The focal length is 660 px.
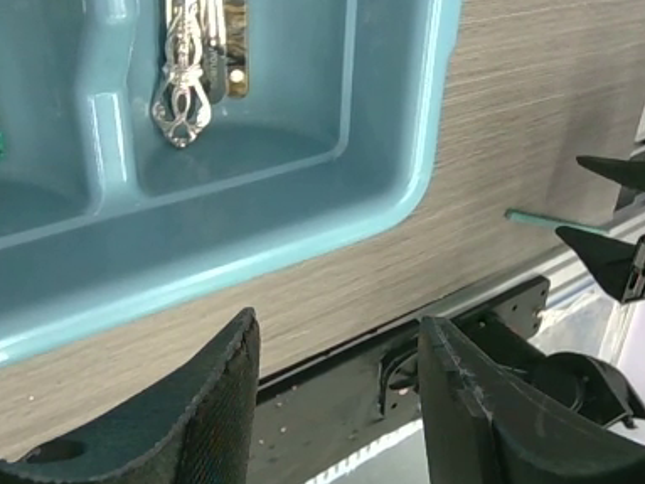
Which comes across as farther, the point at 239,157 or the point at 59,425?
the point at 59,425

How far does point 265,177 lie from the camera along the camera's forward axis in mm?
299

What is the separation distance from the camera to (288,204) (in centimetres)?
28.8

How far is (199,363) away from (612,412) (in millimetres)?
434

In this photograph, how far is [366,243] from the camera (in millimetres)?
448

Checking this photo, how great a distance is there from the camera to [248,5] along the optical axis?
0.992ft

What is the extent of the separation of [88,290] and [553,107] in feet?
1.28

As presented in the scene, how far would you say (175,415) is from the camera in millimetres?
87

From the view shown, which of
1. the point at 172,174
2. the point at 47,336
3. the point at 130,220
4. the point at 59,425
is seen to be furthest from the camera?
the point at 59,425

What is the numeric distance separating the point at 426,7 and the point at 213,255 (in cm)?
12.9

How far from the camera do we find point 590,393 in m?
0.48

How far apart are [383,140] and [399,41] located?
0.05 metres

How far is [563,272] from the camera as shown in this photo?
2.092 feet

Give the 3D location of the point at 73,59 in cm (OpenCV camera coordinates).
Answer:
(-8.5, -6.2, 22.8)

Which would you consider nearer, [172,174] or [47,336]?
[47,336]

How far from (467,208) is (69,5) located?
0.34 meters

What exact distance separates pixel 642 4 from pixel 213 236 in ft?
1.40

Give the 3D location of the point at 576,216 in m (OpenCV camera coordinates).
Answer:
(0.236, -0.024, 0.602)

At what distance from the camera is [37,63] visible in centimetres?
24.2

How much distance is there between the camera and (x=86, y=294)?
23.5 centimetres

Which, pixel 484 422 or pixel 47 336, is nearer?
pixel 484 422

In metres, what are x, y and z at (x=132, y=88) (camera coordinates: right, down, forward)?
(-0.083, -0.067, 0.293)

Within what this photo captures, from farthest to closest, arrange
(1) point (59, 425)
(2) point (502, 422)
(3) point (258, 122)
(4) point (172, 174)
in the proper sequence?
1. (1) point (59, 425)
2. (3) point (258, 122)
3. (4) point (172, 174)
4. (2) point (502, 422)
